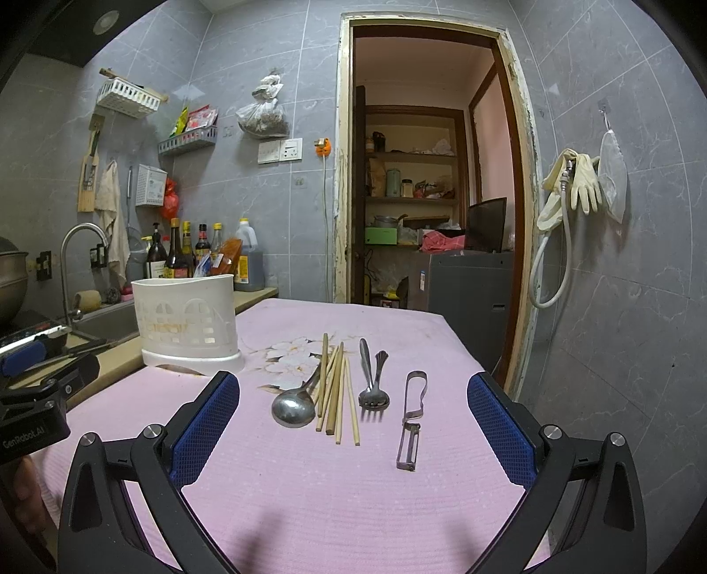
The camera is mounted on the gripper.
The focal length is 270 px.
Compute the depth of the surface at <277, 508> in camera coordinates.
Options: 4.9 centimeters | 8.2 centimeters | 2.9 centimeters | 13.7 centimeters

13.7 centimeters

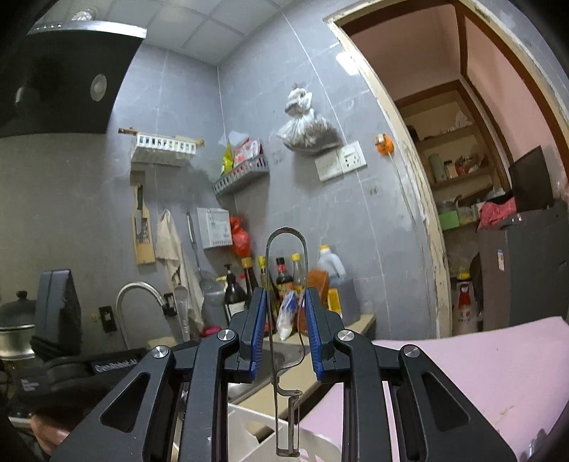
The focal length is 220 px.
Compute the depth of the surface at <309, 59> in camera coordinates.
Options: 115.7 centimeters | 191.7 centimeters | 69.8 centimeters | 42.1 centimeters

69.8 centimeters

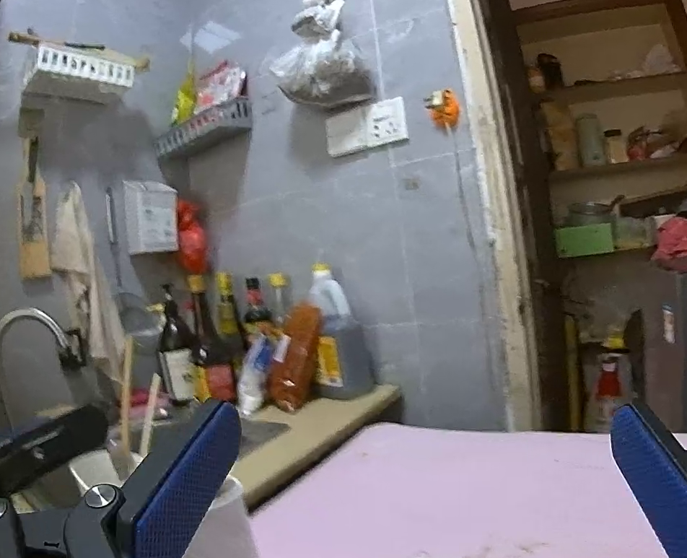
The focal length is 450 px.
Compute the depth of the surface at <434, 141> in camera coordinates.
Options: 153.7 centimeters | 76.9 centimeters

76.9 centimeters

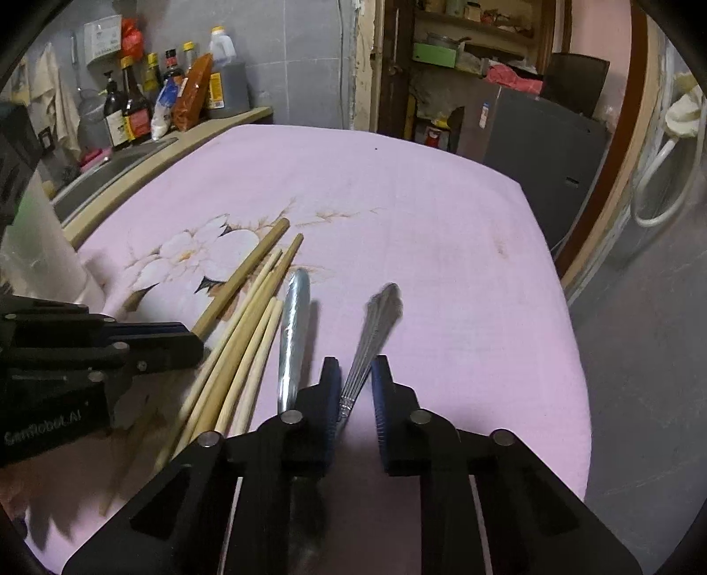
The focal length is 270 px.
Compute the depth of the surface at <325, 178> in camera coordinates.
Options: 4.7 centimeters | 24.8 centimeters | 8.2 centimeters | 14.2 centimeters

24.8 centimeters

